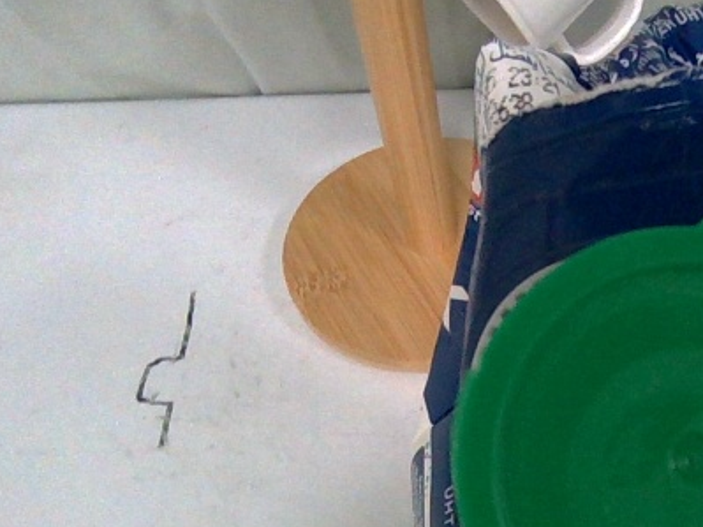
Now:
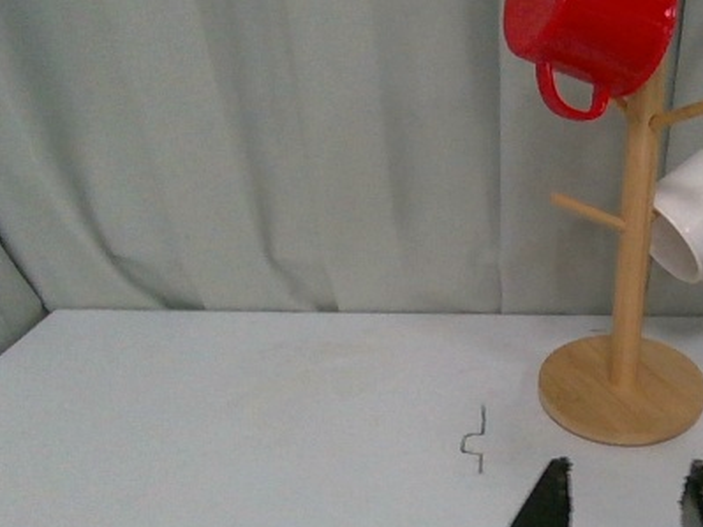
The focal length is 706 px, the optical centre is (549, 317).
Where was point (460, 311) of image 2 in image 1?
[184, 95]
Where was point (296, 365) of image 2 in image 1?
out of view
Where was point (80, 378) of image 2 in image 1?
out of view
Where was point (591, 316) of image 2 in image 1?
hidden
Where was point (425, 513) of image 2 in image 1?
out of view
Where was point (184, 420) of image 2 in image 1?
out of view
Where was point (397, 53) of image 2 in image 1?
out of view
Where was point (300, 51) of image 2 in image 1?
out of view
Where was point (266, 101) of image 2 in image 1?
out of view
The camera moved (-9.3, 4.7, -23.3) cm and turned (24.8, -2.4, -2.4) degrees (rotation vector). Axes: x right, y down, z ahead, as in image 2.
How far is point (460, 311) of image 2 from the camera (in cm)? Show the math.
Match in image 1: (184, 95)
Lens distortion: small
With the camera's turn undone = (184, 95) rotated by (-24.8, 2.4, 2.4) degrees = (238, 396)
Disparity in x = 238 - 460 = -222 px
Pixels from centre = 238 - 549 = -311 px
Depth = (focal length * move right - pixels from centre * move ahead) / disparity = (706 * (-9.3) - (-311) * (-23.3)) / (-222) = (-6565.8 - 7246.3) / (-222) = -13812.1 / (-222) = 62.2 cm
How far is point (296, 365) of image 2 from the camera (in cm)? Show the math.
Match in image 1: out of view, so can't triangulate
Estimated depth: about 55.5 cm
